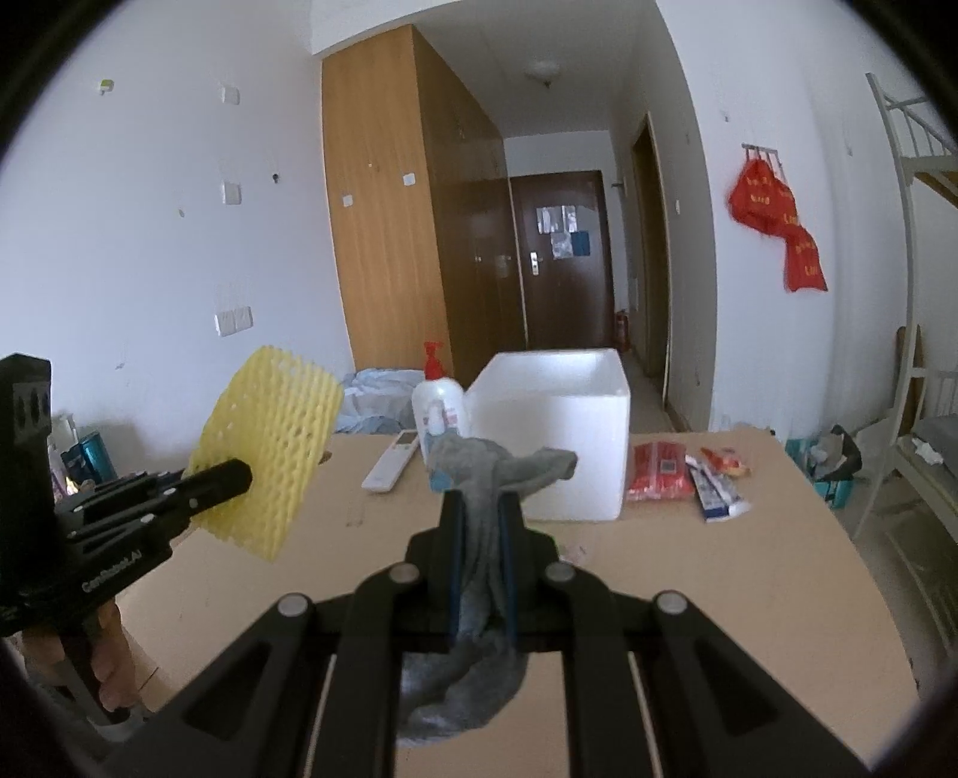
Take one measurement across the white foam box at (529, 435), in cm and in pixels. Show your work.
Real span ~ 16.4 cm
Opposite edges: (474, 435), (628, 435)
Apparent span = 628 - 474 = 154 px
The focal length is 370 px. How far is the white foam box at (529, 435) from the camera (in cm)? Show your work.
Depth = focal length * real span / apparent span = 370 * 16.4 / 154 = 39.4 cm
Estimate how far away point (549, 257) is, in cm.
377.6
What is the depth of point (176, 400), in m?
0.93
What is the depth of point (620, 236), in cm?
347.9
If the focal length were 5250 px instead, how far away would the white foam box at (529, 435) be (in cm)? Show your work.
Depth = focal length * real span / apparent span = 5250 * 16.4 / 154 = 559.1 cm
